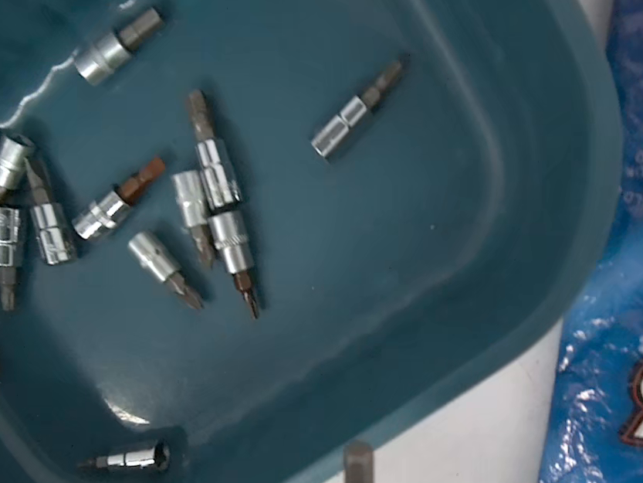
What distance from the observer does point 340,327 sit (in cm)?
19.0

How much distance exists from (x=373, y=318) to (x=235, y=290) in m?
0.052

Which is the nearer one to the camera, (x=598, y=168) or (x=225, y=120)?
(x=598, y=168)

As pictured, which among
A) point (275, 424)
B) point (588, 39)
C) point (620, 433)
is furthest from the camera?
point (275, 424)

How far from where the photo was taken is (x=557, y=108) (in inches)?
4.88

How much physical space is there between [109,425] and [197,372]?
0.043 metres

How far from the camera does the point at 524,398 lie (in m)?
0.179

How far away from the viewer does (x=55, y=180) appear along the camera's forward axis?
0.205m

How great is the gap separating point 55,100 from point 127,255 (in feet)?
0.188

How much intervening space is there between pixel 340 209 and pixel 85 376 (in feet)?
0.388

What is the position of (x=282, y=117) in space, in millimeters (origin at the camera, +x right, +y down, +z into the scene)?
(-13, -39, 190)

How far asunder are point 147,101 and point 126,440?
0.121m

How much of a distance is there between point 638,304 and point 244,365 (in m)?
0.138

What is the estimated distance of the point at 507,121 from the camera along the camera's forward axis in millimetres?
174

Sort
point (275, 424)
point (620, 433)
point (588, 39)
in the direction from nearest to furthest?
point (588, 39) → point (620, 433) → point (275, 424)

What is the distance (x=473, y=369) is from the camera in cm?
11.8

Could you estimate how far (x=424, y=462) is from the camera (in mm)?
187

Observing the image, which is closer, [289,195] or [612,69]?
[612,69]

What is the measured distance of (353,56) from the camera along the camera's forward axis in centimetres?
18.5

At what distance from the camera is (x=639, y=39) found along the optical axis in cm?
15.3

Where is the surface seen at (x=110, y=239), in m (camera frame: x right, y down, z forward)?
(-0.079, 0.001, 0.203)

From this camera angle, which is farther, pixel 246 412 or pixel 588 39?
pixel 246 412

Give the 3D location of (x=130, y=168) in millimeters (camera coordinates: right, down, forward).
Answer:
(-69, -23, 200)
